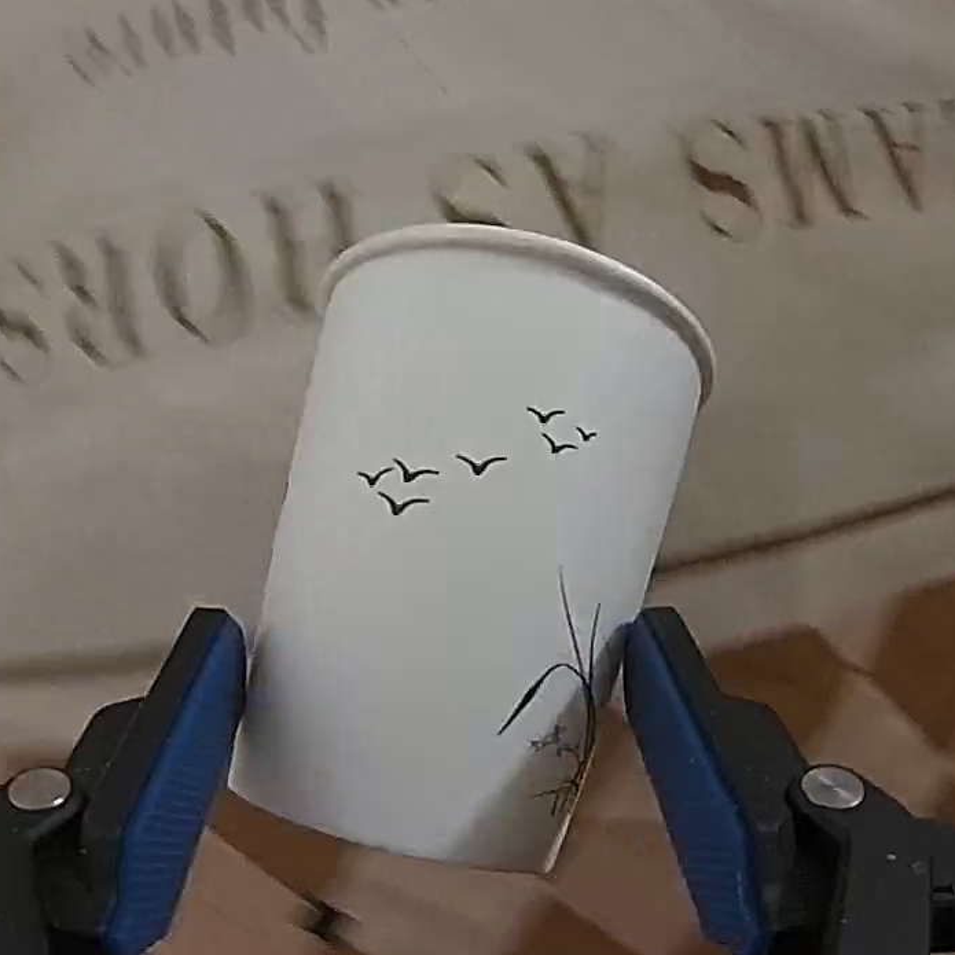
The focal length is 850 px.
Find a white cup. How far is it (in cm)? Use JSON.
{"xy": [504, 397], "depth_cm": 10.4}
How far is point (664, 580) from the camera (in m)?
0.194
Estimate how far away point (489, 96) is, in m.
0.190
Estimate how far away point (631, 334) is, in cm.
11.1
